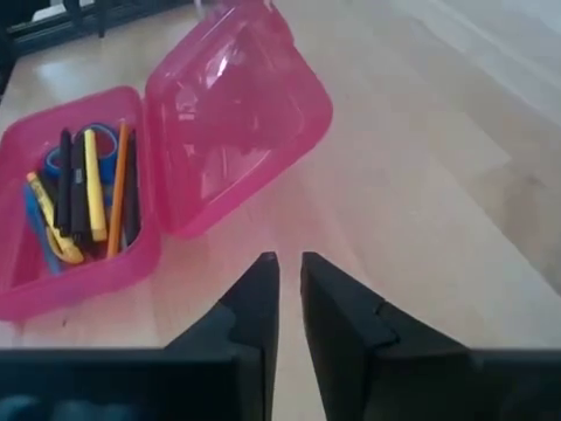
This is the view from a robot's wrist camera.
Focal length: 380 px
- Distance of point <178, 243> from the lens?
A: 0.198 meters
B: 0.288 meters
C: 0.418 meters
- B
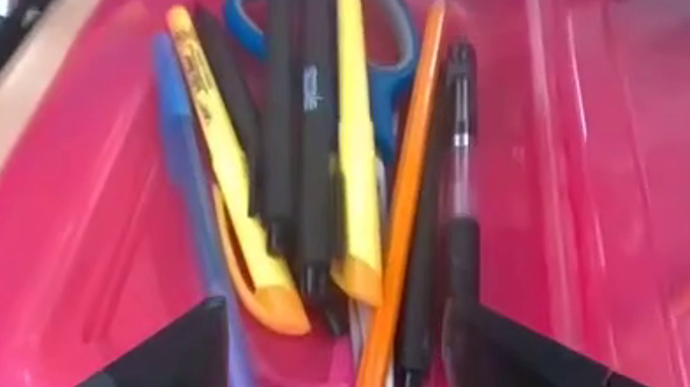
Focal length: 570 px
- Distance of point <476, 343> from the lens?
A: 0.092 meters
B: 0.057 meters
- A
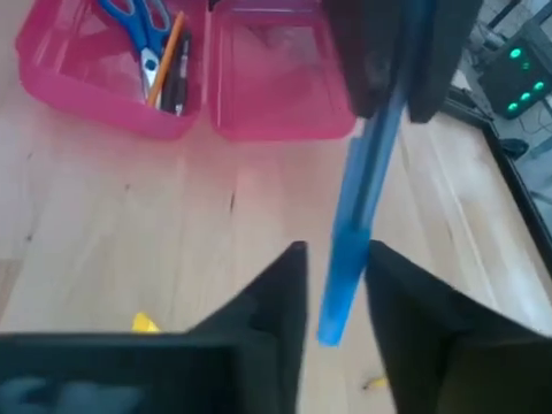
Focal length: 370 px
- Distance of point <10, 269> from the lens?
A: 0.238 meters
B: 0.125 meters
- A
